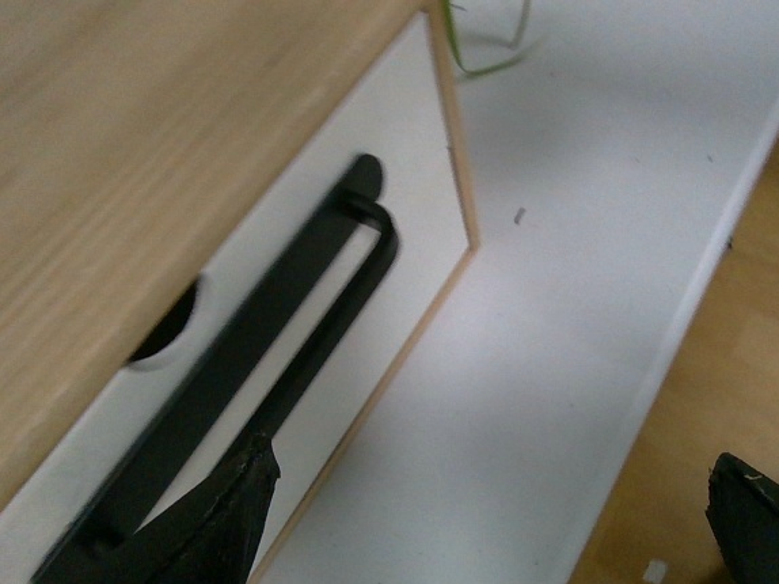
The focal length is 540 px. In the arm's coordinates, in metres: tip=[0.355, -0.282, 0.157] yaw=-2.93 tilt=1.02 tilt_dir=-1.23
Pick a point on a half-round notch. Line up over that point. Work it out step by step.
Half-round notch: at (170, 327)
Going straight down, the gripper lands at: (528, 563)
Error right in the image ≈ -0.114 m
Error up in the image ≈ 0.061 m
Image right, in the arm's axes = (cos(yaw), sin(yaw)) = (cos(-2.93), sin(-2.93)) = (-0.978, -0.210)
Image up, in the arm's axes = (-sin(yaw), cos(yaw)) = (0.210, -0.978)
Move = error right × image right + error up × image up = -0.114 × (-0.978, -0.210) + 0.061 × (0.210, -0.978) = (0.124, -0.036) m
Target = tip + move = (0.355, -0.282) + (0.124, -0.036) = (0.479, -0.318) m
Length of the move = √(0.124² + (-0.036)²) = 0.129 m
Already lined up (within 0.02 m)? 0.129 ≥ 0.02, so no
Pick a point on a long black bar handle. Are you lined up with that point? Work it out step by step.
Long black bar handle: at (315, 342)
Going straight down, the gripper lands at: (528, 563)
Error right in the image ≈ -0.072 m
Error up in the image ≈ 0.068 m
Image right, in the arm's axes = (cos(yaw), sin(yaw)) = (cos(-2.93), sin(-2.93)) = (-0.978, -0.210)
Image up, in the arm's axes = (-sin(yaw), cos(yaw)) = (0.210, -0.978)
Move = error right × image right + error up × image up = -0.072 × (-0.978, -0.210) + 0.068 × (0.210, -0.978) = (0.085, -0.051) m
Target = tip + move = (0.355, -0.282) + (0.085, -0.051) = (0.440, -0.333) m
Length of the move = √(0.085² + (-0.051)²) = 0.099 m
Lined up (within 0.02 m)? 0.099 ≥ 0.02, so no
